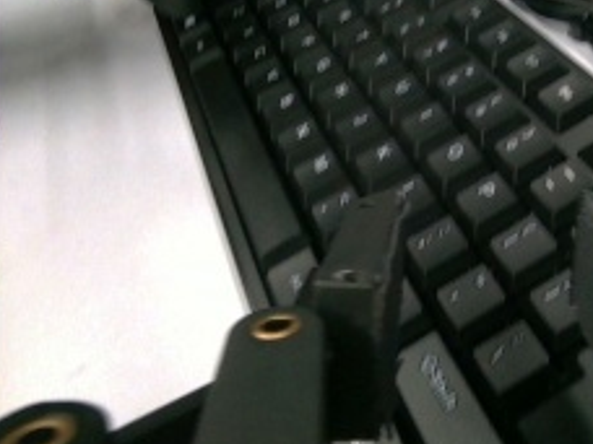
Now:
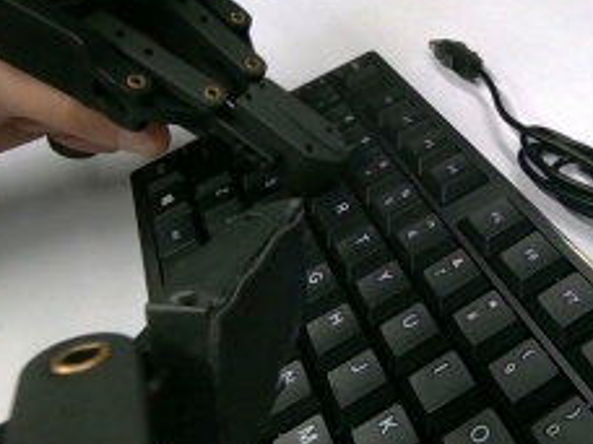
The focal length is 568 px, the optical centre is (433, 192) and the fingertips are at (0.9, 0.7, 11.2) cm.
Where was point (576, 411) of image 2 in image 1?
[526, 134]
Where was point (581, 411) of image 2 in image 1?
[532, 133]
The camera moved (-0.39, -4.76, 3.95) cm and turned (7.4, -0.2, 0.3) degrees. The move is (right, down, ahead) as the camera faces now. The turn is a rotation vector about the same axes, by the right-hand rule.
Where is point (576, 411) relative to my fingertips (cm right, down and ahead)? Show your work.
Same point in image 1: (526, 134)
Lens distortion: small
Corrected for the turn = (526, 134) rotated by (-7.4, 0.2, -0.3) degrees = (527, 207)
Parallax in y = 207 - 411 = -204 px
Pixels from centre = 207 - 192 = 15 px
Depth = (focal length * move down - pixels from centre * move ahead) / parallax = (568 * (-4.76) - 15 * 3.95) / (-204) = (-2703.68 - 59.25) / (-204) = -2762.93 / (-204) = 13.5 cm
Right of the camera = (x - centre x) * depth / focal length = (576 - 433) * 13.5 / 568 = 3.4 cm
Down from the camera = (y - centre y) * depth / focal length = (411 - 192) * 13.5 / 568 = 5.2 cm
Offset = (right, down, depth) - fingertips = (3.4, 5.2, 13.5) - (0.9, 0.7, 11.2) = (2.5, 4.5, 2.3) cm
Is that point where the fingertips would close? no
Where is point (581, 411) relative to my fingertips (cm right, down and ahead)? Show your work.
Same point in image 1: (532, 133)
Lens distortion: small
Corrected for the turn = (532, 133) rotated by (-7.4, 0.2, -0.3) degrees = (533, 206)
Parallax in y = 206 - 411 = -205 px
Pixels from centre = 206 - 192 = 14 px
Depth = (focal length * move down - pixels from centre * move ahead) / parallax = (568 * (-4.76) - 14 * 3.95) / (-205) = (-2703.68 - 55.3) / (-205) = -2758.98 / (-205) = 13.5 cm
Right of the camera = (x - centre x) * depth / focal length = (581 - 433) * 13.5 / 568 = 3.5 cm
Down from the camera = (y - centre y) * depth / focal length = (411 - 192) * 13.5 / 568 = 5.2 cm
Offset = (right, down, depth) - fingertips = (3.5, 5.2, 13.5) - (0.9, 0.7, 11.2) = (2.6, 4.5, 2.3) cm
Is that point where the fingertips would close? no
